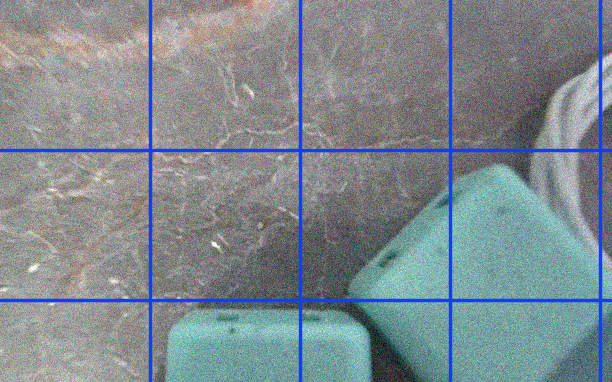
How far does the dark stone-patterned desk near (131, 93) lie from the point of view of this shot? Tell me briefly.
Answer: Estimated at 4.3 inches.
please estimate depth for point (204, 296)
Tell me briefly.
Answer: Somewhere near 4.2 inches.
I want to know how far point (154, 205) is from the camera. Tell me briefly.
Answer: Depth: 4.2 inches.
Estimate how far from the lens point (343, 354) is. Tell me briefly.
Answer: 3.3 inches from the camera.
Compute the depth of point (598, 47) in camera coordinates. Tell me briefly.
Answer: Somewhere near 4.8 inches.
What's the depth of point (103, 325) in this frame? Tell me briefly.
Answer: Estimated at 4.0 inches.
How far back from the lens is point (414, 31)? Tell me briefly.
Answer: Estimated at 4.6 inches.
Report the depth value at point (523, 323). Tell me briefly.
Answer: It's roughly 3.3 inches from the lens.
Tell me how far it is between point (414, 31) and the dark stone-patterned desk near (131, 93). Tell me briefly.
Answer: Best guess: 3.0 inches.
